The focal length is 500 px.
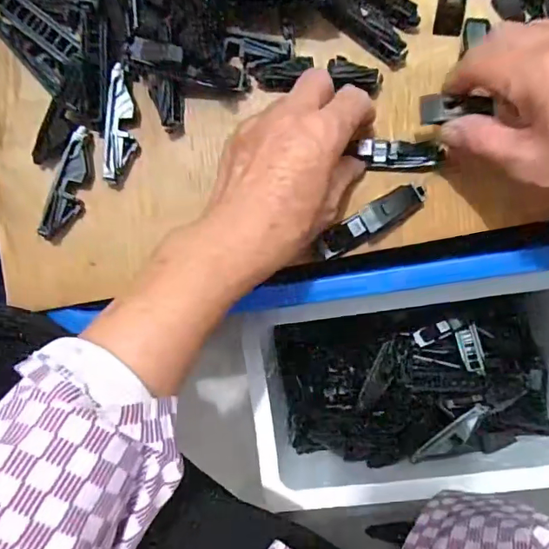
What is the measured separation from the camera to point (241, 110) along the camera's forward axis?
1.146 ft

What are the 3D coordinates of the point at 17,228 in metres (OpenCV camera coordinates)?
(-0.189, -0.034, 0.366)

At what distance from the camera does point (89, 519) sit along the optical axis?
0.685 feet

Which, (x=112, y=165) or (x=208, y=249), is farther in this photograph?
(x=112, y=165)

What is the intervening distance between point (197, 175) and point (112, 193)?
6.4 cm

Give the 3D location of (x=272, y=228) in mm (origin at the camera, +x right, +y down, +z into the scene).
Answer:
(-1, -24, 260)

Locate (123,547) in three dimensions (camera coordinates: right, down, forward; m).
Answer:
(-0.073, 0.132, 0.240)

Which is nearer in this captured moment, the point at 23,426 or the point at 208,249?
the point at 23,426

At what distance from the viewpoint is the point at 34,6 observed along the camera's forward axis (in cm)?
34.9

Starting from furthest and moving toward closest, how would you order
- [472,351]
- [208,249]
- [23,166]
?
[472,351], [23,166], [208,249]

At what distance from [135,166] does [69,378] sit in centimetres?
19.2

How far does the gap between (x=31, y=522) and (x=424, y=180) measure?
0.951ft

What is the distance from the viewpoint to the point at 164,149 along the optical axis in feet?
1.18

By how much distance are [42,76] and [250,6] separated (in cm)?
15.4

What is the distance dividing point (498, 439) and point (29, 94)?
0.51m

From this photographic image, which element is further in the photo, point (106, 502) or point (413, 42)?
point (413, 42)

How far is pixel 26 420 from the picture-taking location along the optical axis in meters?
0.21

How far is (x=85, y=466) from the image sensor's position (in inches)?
8.26

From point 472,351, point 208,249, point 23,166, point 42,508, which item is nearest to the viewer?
point 42,508

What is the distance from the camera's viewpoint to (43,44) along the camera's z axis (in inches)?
13.74

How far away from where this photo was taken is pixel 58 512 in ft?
0.66

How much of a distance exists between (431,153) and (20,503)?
0.29 meters

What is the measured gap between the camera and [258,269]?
0.845 feet
